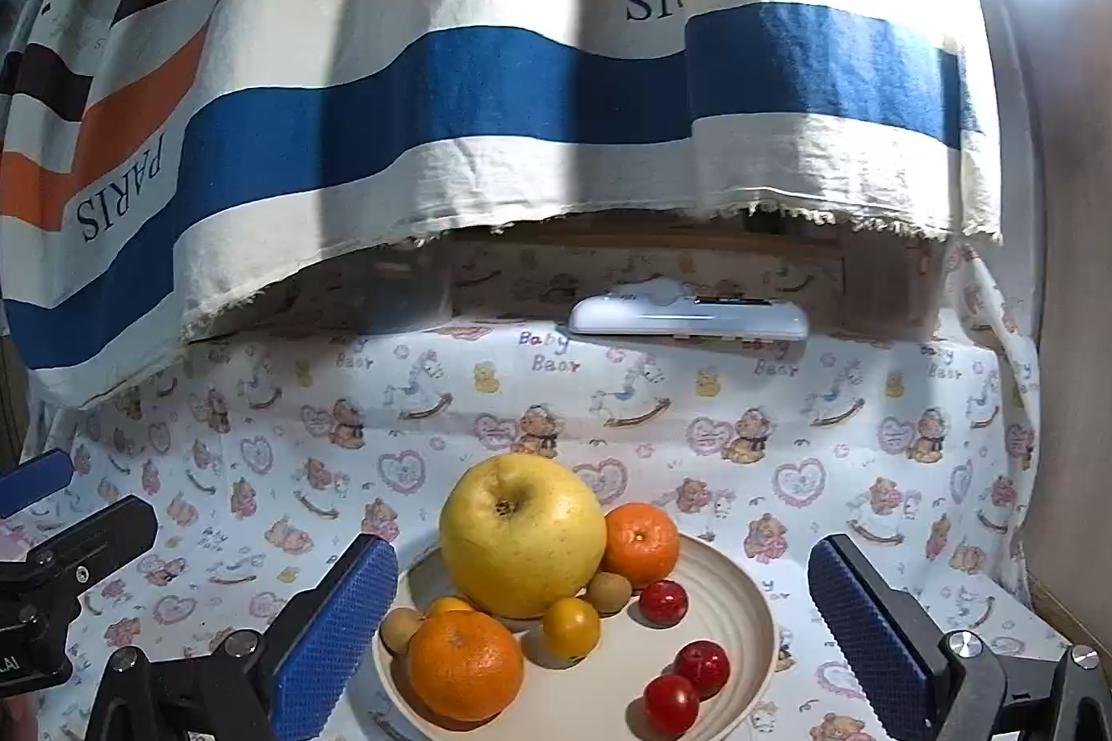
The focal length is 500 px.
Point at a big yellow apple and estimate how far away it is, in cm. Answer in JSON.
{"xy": [521, 528], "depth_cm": 21.8}
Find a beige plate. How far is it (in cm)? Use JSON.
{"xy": [574, 722], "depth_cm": 17.9}
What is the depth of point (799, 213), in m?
0.21
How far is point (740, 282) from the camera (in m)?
0.39
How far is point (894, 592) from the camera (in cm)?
7.6
